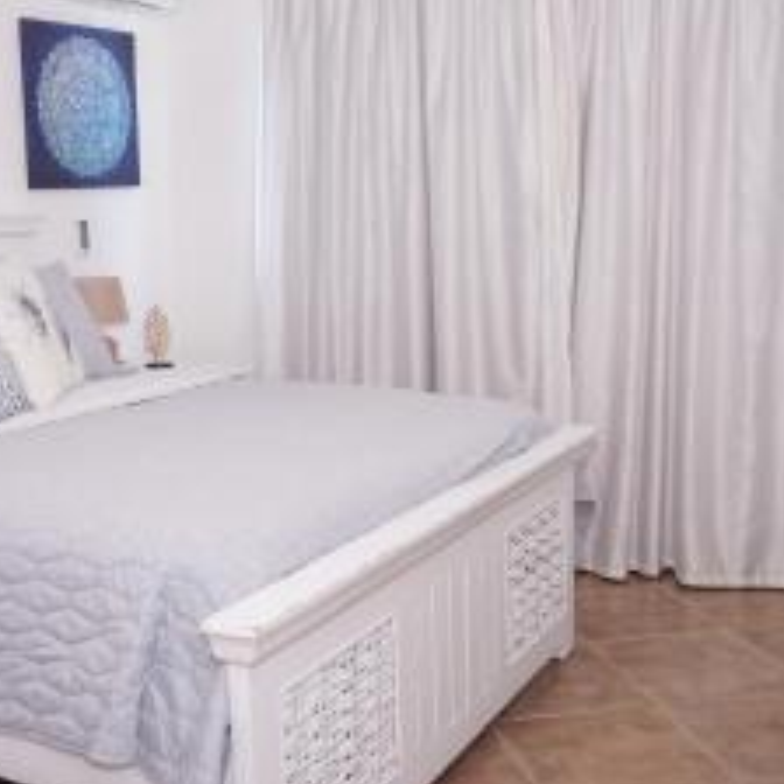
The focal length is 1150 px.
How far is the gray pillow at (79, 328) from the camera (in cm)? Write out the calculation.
Edges: (44, 264), (107, 376)
Real size ≈ 39.0 cm
Size in the image = √((107 - 44)² + (376 - 264)²) = 129 px
Distance from the camera = focal length · real size / size in the image = 1150 · 39.0 / 129 = 347.7 cm
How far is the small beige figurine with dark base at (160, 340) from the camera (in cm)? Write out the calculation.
Edges: (157, 305), (158, 368)
Real size ≈ 22.9 cm
Size in the image = √((158 - 157)² + (368 - 305)²) = 63 px
Distance from the camera = focal length · real size / size in the image = 1150 · 22.9 / 63 = 418.0 cm
